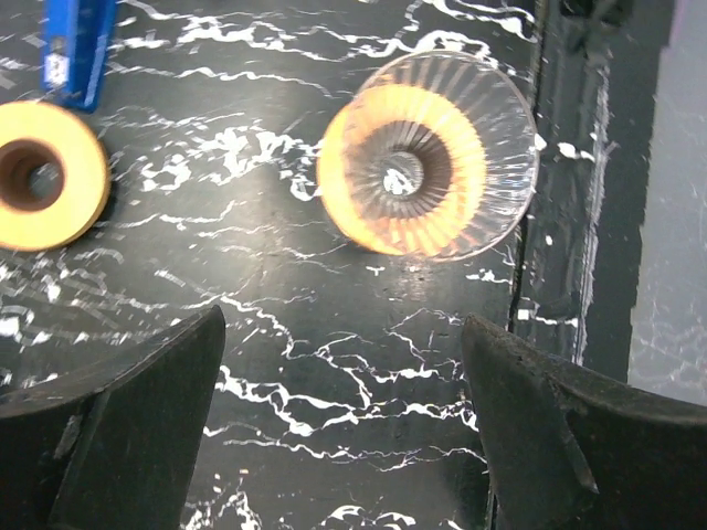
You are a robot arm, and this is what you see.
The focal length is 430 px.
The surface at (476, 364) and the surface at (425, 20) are 38 centimetres apart.
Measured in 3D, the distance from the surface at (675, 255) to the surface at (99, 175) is 54 centimetres.
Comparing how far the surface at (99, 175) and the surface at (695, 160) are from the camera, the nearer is the surface at (99, 175).
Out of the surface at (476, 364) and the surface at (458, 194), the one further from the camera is the surface at (458, 194).
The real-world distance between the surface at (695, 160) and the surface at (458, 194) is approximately 34 centimetres.
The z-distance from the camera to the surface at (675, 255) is 42 centimetres.
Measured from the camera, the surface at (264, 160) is 39 centimetres away.
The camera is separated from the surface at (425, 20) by 40 centimetres.
